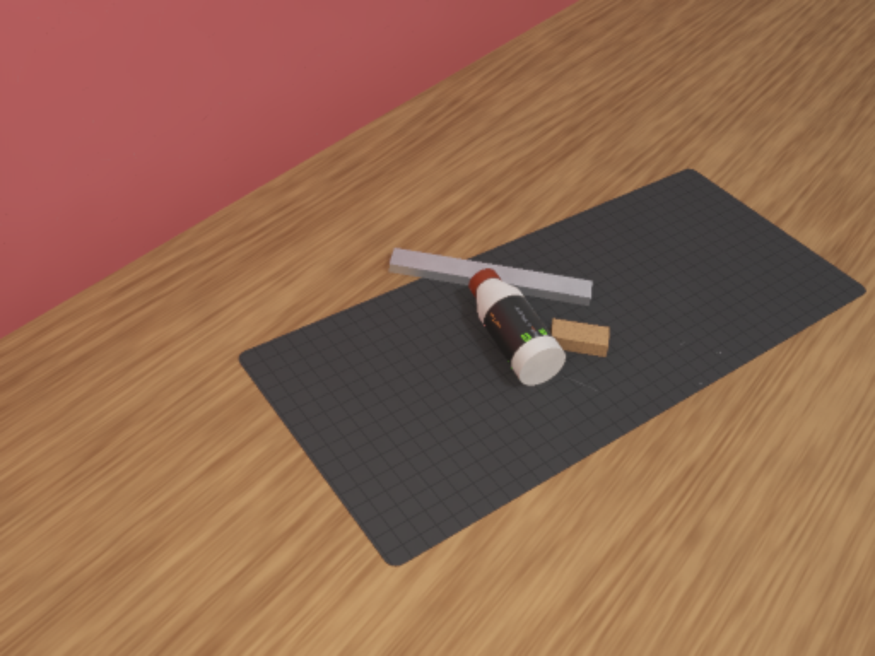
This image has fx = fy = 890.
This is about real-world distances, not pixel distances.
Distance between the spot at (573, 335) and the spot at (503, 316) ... 7.2 centimeters
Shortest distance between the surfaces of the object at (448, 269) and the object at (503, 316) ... 0.9 centimeters
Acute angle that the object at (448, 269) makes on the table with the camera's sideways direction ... 9°
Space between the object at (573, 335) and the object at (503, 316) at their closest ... 0.8 centimeters
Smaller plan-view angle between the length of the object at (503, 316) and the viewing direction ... 29°
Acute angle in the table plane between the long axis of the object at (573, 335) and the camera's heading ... 86°
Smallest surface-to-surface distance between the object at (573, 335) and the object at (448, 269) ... 4.2 centimeters
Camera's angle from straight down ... 45°
